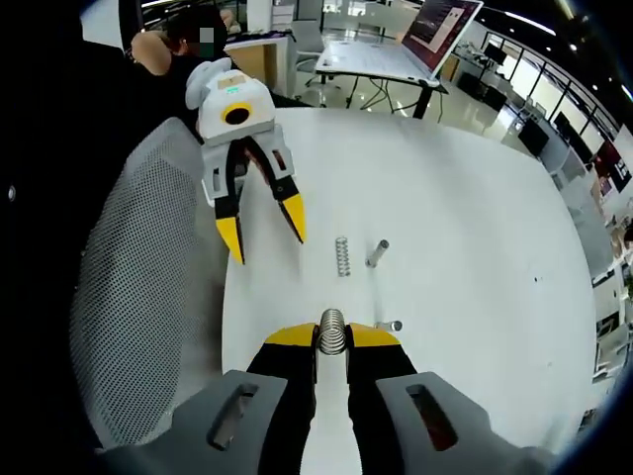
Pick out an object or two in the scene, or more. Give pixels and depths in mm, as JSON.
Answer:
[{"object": "spring", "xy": [333, 330], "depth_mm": 111}]

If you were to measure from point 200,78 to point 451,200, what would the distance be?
428mm

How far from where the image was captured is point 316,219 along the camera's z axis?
1.008 ft

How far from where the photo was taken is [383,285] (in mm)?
264

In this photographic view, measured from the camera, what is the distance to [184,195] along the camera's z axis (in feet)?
0.741

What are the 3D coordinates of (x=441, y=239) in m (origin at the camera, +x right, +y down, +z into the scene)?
(0.188, 0.011, 0.305)

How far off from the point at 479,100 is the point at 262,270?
533.2cm

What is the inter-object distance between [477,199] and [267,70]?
85.74 inches

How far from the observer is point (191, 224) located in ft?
0.776

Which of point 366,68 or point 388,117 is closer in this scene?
point 366,68

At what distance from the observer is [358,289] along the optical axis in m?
0.260

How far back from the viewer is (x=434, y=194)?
1.159ft

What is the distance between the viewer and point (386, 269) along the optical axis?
0.904 feet

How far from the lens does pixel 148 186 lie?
172mm

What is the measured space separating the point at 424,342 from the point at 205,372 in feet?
0.924

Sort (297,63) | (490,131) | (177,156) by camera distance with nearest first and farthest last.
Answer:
(177,156), (297,63), (490,131)

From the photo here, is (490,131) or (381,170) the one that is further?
(490,131)

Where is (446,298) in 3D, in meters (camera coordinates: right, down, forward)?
(0.174, 0.095, 0.257)
